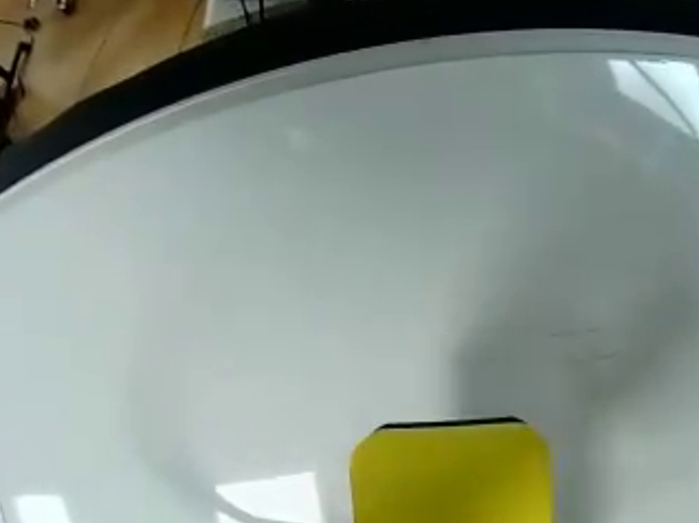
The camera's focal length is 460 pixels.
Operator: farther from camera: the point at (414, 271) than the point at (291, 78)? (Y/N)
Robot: N.
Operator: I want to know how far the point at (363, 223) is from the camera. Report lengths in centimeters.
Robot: 20.0 cm.
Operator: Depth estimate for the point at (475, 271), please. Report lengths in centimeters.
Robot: 18.5 cm.
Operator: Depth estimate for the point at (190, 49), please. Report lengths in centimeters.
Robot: 25.2 cm.
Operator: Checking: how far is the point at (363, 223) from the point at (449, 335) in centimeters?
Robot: 6.0 cm.
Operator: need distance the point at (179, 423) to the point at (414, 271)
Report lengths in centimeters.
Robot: 12.9 cm.
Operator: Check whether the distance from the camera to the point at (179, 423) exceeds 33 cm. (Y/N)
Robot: N.
